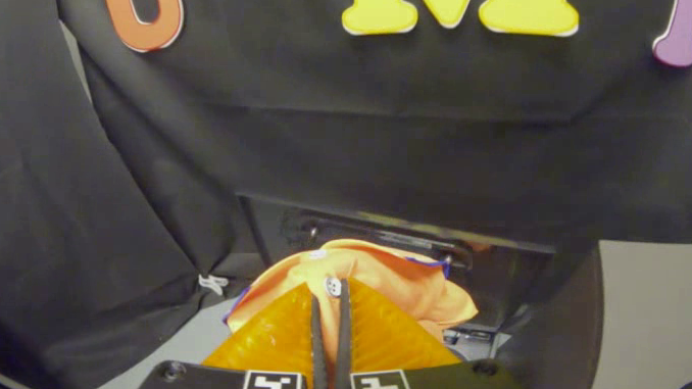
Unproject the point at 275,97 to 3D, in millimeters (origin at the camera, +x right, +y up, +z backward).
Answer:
(-134, 207, -584)

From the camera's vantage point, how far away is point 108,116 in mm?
779

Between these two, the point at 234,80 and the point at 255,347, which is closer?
the point at 255,347

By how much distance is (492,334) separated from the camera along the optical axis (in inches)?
15.47

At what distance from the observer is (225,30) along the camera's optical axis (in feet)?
1.625

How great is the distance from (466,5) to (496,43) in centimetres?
8.0

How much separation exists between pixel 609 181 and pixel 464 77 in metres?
0.400

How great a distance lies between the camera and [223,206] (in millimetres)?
957

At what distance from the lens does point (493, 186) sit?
59.0 centimetres

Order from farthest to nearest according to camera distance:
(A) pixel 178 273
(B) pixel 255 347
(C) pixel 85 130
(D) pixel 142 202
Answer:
1. (A) pixel 178 273
2. (D) pixel 142 202
3. (C) pixel 85 130
4. (B) pixel 255 347

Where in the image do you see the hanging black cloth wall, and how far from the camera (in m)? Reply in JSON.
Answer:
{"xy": [335, 115], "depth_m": 0.581}

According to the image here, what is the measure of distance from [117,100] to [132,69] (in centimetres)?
17.3

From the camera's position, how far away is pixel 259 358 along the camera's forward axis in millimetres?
88

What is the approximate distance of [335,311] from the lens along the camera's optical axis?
0.406 ft

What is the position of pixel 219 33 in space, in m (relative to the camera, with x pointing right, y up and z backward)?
(-0.233, 0.332, -0.501)

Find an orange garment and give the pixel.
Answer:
(413,284)

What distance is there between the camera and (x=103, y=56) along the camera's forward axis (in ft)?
1.994

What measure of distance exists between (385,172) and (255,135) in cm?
28.9

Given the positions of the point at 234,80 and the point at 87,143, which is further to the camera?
the point at 87,143
